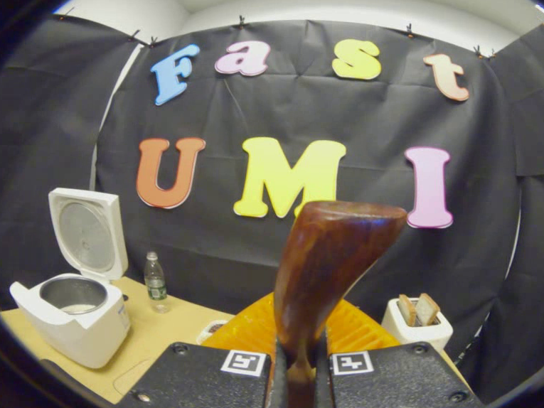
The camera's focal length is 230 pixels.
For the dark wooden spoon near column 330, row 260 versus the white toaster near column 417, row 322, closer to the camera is the dark wooden spoon.
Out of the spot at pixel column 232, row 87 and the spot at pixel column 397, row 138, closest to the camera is the spot at pixel column 397, row 138.
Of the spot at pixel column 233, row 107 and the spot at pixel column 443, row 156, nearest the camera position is the spot at pixel column 443, row 156.
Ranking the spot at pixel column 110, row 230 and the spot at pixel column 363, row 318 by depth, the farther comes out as the spot at pixel column 110, row 230.
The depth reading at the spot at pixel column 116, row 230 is 0.417 m.
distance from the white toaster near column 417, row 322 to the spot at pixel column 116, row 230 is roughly 0.700 m
